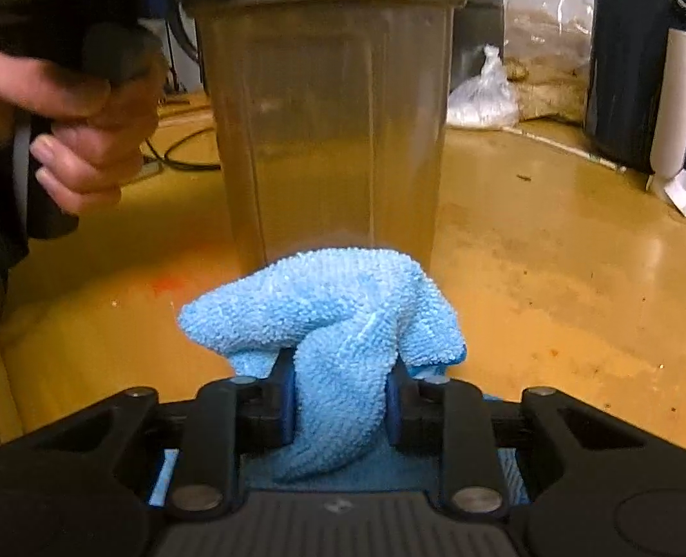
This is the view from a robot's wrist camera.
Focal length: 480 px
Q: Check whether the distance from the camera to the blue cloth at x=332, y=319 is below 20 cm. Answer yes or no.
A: Yes.
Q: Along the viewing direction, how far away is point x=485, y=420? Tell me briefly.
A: Point x=485, y=420 sits about 8.2 cm away.
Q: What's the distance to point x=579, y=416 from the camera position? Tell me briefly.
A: 8.1 cm.
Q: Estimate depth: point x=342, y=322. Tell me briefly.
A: The depth is 11.5 cm.
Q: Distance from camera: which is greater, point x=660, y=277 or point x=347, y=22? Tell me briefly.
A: point x=660, y=277
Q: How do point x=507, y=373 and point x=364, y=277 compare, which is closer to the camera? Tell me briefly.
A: The closer one is point x=364, y=277.
